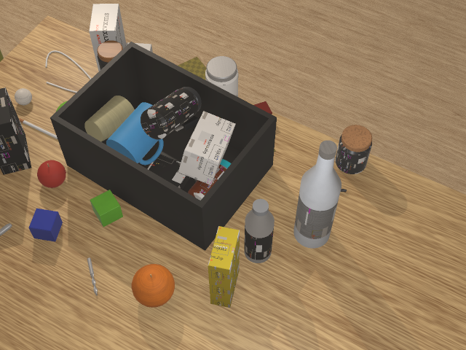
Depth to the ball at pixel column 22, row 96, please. Approximately 158cm.
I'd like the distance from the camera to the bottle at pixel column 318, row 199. Approximately 124cm.
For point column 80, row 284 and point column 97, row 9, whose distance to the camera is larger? Point column 97, row 9.
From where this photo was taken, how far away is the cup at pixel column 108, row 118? Approximately 144cm.
